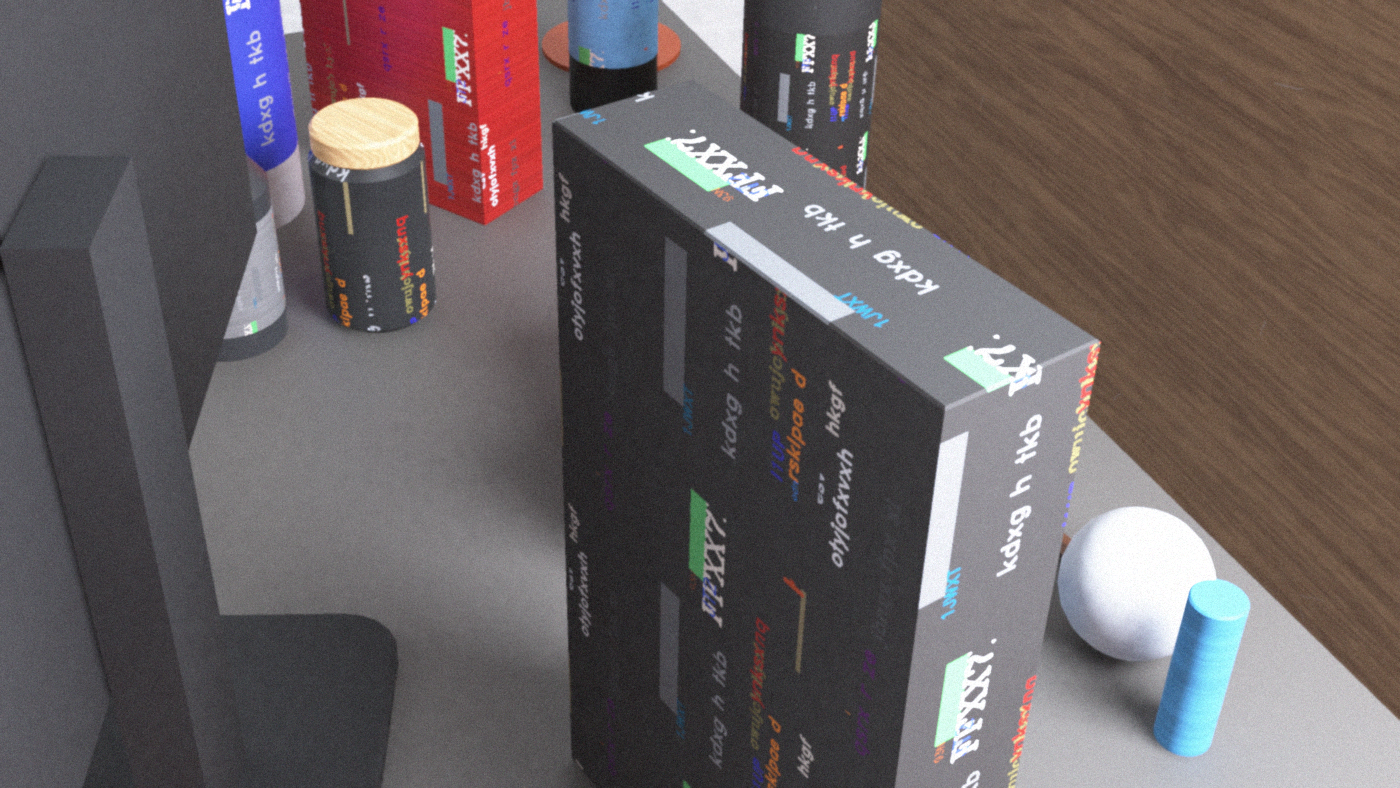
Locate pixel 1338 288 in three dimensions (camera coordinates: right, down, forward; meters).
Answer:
(0.378, -0.063, 1.024)

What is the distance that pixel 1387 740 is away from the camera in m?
0.73

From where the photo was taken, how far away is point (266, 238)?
35.77 inches

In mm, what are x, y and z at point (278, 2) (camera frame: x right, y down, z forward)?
(-241, -224, 989)

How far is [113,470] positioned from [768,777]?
0.23m

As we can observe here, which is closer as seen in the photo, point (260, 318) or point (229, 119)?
point (229, 119)

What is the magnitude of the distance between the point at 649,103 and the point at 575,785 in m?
0.29

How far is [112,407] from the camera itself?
524 mm

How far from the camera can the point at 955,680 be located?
1.606ft

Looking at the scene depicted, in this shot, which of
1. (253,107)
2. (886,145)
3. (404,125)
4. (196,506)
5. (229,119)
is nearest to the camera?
(196,506)

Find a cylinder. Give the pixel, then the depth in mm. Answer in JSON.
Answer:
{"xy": [1200, 666], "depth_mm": 687}

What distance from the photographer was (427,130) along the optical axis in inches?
40.86

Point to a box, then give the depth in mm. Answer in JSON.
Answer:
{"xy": [795, 467], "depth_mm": 486}

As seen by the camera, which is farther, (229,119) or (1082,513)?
(1082,513)

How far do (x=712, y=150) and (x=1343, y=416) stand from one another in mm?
655

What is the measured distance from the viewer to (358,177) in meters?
0.89

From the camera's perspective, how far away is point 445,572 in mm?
799

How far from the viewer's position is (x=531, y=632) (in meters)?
0.77

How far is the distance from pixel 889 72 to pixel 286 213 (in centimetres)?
61.5
